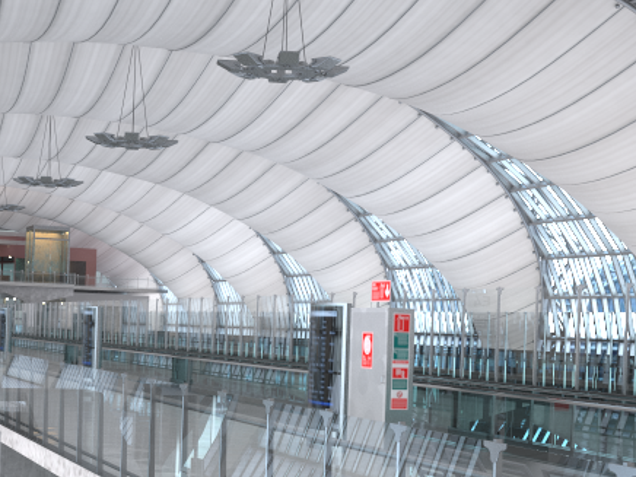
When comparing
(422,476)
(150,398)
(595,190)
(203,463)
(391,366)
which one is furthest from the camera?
(595,190)

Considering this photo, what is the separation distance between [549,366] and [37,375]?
6538 mm

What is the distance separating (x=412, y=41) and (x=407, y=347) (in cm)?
3331

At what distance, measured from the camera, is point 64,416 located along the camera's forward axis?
47.4ft

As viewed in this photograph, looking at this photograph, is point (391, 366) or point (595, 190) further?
point (595, 190)

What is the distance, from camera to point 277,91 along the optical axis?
62.4m

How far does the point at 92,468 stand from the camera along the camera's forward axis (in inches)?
514

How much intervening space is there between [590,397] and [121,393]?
19.9 feet

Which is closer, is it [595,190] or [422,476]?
[422,476]

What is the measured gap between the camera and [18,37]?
1813 inches

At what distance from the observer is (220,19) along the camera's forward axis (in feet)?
149

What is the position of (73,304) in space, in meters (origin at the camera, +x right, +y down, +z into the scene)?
(-8.31, 2.24, 43.72)

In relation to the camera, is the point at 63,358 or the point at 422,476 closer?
the point at 422,476

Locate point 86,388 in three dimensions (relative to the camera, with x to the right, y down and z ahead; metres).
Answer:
(-2.43, 1.58, 13.48)

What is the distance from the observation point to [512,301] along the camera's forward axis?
695 inches

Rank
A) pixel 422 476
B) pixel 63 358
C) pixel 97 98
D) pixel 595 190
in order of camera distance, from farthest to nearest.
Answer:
pixel 97 98
pixel 595 190
pixel 63 358
pixel 422 476

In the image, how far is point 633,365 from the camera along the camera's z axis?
1508 cm

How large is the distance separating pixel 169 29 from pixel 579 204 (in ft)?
82.2

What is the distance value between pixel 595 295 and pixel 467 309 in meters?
3.16

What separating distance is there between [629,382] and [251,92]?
48.6m

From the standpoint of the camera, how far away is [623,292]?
15.4 meters

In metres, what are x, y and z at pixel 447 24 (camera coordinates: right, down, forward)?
(4.50, -7.47, 46.06)

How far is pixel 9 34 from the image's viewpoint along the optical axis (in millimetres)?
45268
